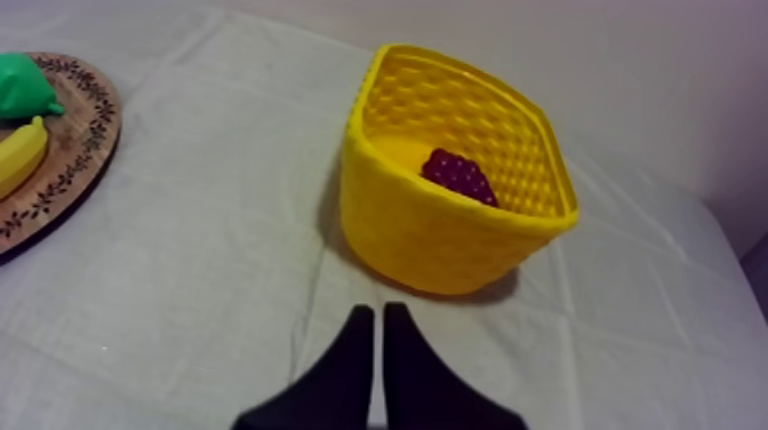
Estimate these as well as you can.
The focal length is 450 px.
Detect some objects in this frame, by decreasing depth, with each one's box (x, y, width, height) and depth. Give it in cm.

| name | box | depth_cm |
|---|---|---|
| purple toy grapes | [422, 149, 76, 58] | 38.6 |
| brown wooden plate | [0, 53, 121, 211] | 30.4 |
| yellow basket | [341, 45, 237, 250] | 28.2 |
| yellow toy banana | [0, 117, 48, 83] | 25.4 |

